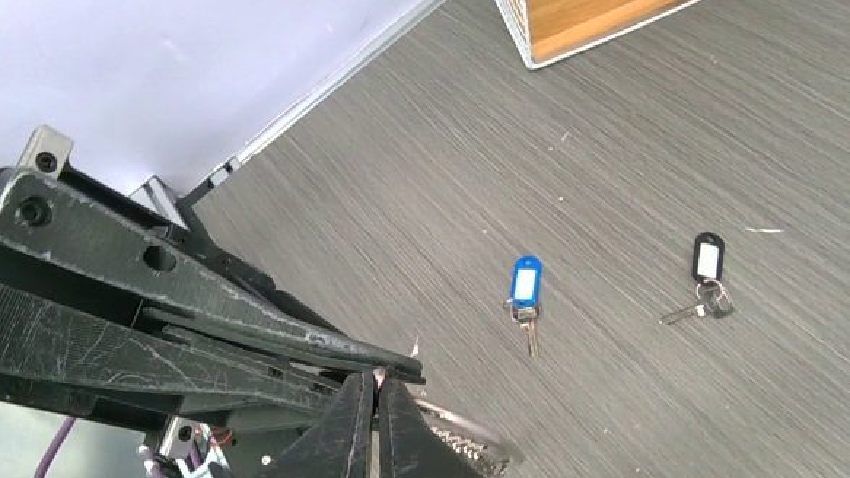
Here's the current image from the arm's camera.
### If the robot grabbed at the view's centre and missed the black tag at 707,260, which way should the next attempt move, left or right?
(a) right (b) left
(a)

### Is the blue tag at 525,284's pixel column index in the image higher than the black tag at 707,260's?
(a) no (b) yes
(a)

